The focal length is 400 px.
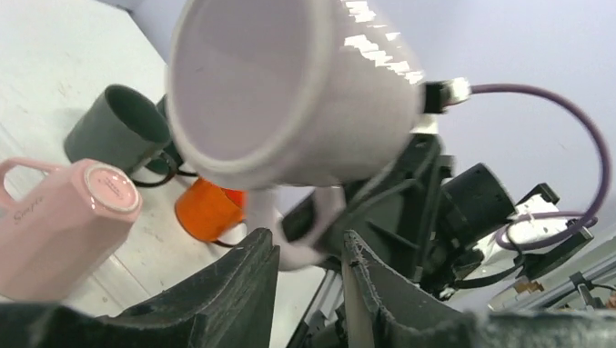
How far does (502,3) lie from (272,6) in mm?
838

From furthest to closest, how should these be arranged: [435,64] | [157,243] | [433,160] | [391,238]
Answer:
1. [435,64]
2. [157,243]
3. [433,160]
4. [391,238]

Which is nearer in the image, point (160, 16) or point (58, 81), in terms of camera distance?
point (58, 81)

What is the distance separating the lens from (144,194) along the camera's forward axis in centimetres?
52.6

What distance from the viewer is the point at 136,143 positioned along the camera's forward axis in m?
0.45

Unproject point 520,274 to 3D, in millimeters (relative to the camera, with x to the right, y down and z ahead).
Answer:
(288, 137, 516)

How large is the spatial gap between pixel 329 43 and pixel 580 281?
0.84m

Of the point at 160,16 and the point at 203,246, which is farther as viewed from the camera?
the point at 160,16

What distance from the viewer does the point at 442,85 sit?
0.29 m

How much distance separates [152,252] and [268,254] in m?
0.38

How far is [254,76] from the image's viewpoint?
0.388 feet

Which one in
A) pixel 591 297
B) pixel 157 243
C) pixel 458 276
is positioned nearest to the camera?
pixel 458 276

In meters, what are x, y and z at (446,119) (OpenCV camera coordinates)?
(0.298, -0.117, 0.842)

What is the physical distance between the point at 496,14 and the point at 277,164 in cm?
84.6

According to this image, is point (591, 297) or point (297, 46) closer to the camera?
point (297, 46)

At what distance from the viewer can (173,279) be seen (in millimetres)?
468

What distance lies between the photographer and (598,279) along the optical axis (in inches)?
28.13

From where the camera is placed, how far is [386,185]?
22.8 centimetres

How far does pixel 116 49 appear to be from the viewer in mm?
721

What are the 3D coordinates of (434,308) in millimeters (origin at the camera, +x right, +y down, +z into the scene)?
(25, 26, 74)

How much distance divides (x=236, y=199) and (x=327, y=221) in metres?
0.37

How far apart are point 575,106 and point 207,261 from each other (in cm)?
76.1

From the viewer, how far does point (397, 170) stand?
0.24 m
